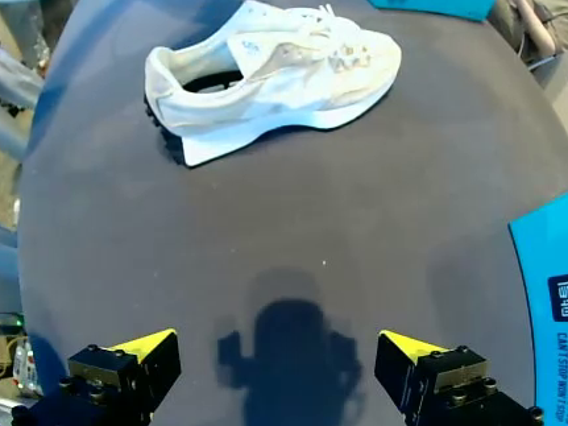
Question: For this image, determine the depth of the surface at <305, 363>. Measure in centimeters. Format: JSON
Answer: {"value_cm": 22.8}

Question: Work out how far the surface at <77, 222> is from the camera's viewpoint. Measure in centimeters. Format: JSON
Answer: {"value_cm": 26.8}

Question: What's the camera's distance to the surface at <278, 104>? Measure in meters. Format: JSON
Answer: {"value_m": 0.241}

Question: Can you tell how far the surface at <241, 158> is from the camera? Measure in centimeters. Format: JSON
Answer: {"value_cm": 28.6}

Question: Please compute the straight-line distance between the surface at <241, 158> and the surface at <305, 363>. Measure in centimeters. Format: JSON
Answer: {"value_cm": 21.3}

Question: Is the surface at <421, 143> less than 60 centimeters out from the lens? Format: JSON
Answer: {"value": true}

